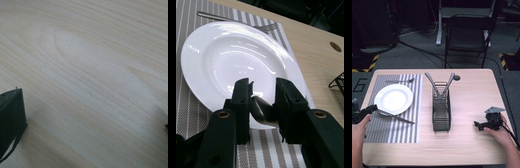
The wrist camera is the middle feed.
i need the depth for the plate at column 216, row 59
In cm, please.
It's about 25.7 centimeters away.
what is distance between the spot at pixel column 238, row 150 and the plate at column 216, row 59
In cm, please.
They're about 14.9 centimeters apart.
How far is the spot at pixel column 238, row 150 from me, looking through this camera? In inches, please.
The camera is 7.8 inches from the spot at pixel column 238, row 150.
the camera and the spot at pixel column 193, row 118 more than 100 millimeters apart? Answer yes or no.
Yes
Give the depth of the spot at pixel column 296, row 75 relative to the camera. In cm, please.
The spot at pixel column 296, row 75 sits about 29.0 centimeters away.
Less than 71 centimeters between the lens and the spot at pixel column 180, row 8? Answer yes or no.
Yes
